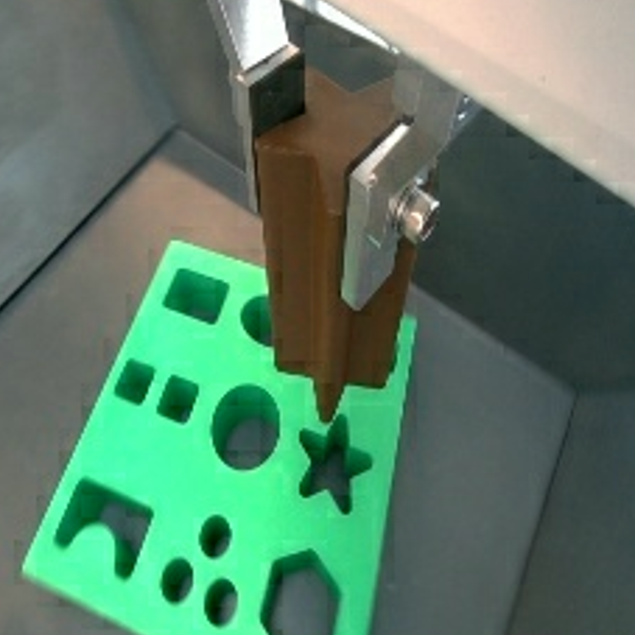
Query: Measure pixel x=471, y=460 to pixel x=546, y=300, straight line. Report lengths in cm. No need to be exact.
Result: 12 cm.
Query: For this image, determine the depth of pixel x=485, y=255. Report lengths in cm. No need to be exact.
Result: 39 cm.
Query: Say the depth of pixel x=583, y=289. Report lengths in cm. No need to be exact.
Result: 35 cm.
